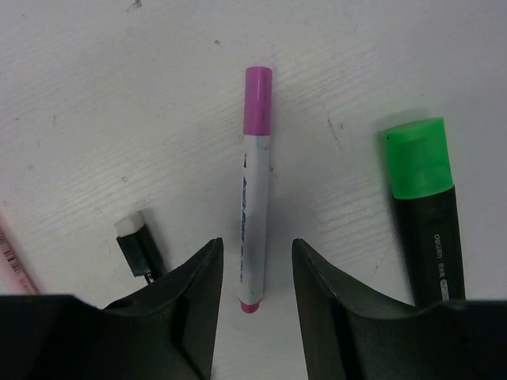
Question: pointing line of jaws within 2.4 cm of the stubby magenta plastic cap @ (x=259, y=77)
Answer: No.

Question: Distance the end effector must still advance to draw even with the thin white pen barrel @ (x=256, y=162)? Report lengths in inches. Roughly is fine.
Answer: About 1 in.

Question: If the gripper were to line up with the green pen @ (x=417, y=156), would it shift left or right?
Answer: Right.

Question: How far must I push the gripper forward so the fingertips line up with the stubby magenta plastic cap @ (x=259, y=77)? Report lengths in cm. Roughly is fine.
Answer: About 5 cm.

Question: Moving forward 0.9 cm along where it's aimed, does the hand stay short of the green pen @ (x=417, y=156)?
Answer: Yes.

